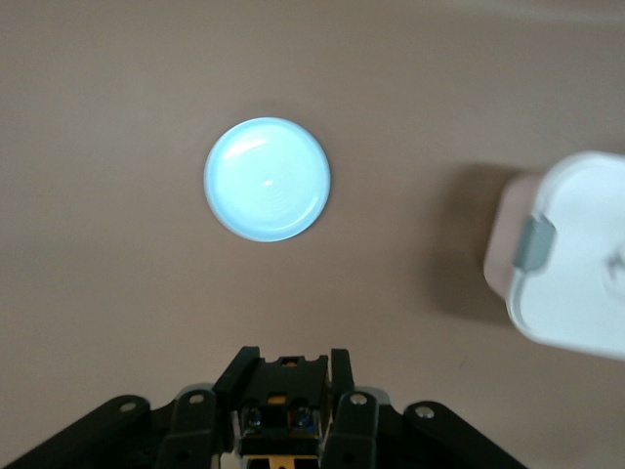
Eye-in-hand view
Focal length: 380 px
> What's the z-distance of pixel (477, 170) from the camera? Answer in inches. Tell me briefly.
Roughly 23.3 inches from the viewpoint.
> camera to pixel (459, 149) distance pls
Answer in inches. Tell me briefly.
It's roughly 23.0 inches from the lens.
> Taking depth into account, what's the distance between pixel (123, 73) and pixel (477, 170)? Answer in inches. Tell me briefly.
Around 22.0 inches.
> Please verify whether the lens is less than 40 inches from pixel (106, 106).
Yes
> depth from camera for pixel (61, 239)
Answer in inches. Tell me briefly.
Somewhere near 24.0 inches.
